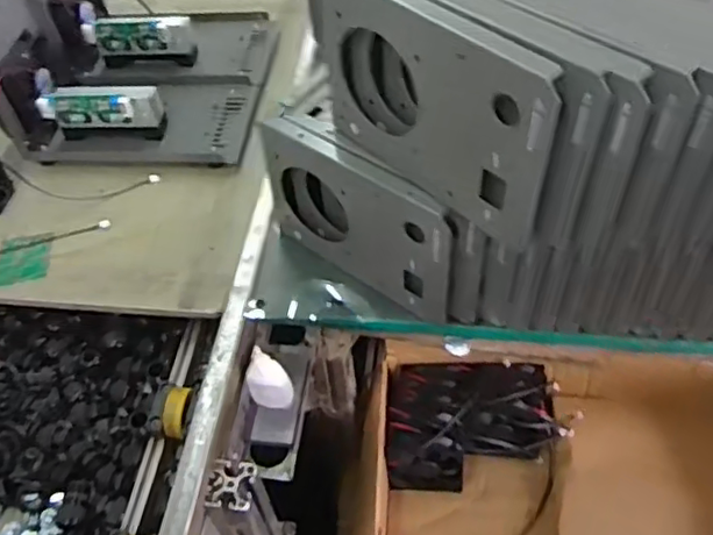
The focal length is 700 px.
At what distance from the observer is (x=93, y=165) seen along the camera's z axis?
82.3 cm

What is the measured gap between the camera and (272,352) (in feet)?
2.419

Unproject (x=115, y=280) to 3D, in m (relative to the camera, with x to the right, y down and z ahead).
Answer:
(-0.251, 0.014, 0.721)

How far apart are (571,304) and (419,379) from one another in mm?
323

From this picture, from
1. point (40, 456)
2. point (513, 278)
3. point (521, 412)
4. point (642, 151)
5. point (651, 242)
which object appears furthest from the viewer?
point (521, 412)

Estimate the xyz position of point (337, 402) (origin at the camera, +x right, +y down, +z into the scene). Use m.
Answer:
(-0.023, 0.163, 0.843)

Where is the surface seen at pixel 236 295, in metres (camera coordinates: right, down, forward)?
(-0.119, 0.028, 0.695)

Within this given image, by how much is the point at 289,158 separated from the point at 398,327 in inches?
7.26

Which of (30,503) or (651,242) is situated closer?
(651,242)

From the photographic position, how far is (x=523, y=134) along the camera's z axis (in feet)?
1.449

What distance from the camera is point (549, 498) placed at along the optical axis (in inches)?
33.50

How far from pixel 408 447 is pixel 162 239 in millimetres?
374

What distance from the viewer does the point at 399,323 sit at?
0.648 metres

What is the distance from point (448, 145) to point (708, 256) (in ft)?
0.732

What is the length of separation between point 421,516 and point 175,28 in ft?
2.244

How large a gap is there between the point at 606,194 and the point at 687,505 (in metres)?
0.545

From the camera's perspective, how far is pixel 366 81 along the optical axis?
56.1 centimetres

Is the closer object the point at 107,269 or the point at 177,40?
the point at 107,269

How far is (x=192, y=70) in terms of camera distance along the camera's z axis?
930 mm

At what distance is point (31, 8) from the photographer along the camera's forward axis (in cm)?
81.0

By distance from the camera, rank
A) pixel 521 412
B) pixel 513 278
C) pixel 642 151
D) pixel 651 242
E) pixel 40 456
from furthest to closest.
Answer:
pixel 521 412 → pixel 40 456 → pixel 513 278 → pixel 651 242 → pixel 642 151

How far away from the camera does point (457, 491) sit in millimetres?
864

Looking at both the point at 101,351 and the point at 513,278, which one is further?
the point at 101,351
